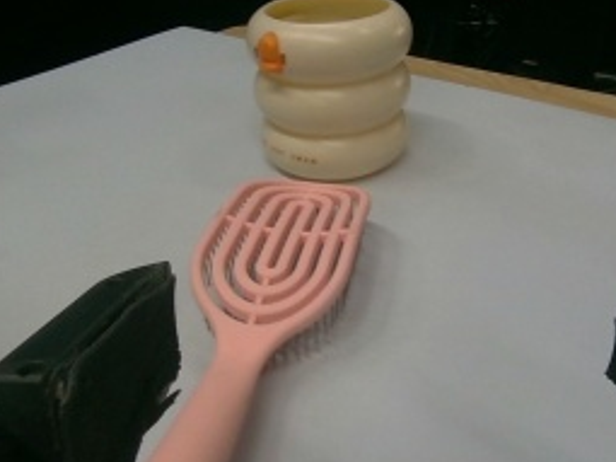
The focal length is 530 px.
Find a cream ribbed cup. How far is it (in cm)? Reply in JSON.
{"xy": [332, 83], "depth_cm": 30.3}
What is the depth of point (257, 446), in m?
0.200
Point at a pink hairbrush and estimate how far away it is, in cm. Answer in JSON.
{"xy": [269, 279], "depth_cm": 23.0}
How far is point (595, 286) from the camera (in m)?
0.258
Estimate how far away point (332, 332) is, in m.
0.244
